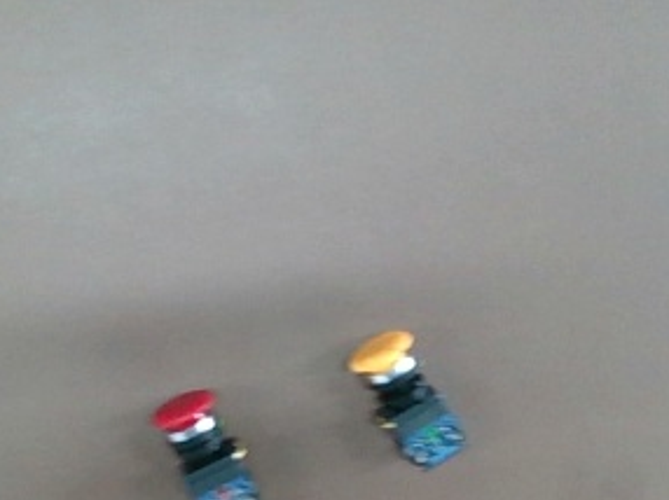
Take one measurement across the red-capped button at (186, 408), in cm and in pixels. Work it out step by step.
Real size: about 3.6 cm
Edge pixels: (160, 426), (211, 392)
Size in the image = sqrt((211 - 160)^2 + (426 - 392)^2) = 61 px
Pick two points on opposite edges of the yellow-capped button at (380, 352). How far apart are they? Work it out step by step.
Real size: about 3.3 cm
Edge pixels: (361, 372), (400, 333)
Size in the image = sqrt((400 - 361)^2 + (372 - 333)^2) = 55 px
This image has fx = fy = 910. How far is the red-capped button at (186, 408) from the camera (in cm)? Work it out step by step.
Distance from the camera = focal length * real size / size in the image = 910 * 3.6 / 61 = 53.7 cm
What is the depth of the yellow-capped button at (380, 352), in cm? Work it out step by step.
Distance from the camera = focal length * real size / size in the image = 910 * 3.3 / 55 = 54.6 cm
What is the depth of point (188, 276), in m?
0.534
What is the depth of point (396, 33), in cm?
51.8
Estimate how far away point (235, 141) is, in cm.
52.1
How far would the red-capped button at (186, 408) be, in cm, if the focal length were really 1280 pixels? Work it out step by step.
Distance from the camera = focal length * real size / size in the image = 1280 * 3.6 / 61 = 75.5 cm
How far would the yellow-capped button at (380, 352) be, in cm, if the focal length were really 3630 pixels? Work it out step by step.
Distance from the camera = focal length * real size / size in the image = 3630 * 3.3 / 55 = 217.8 cm
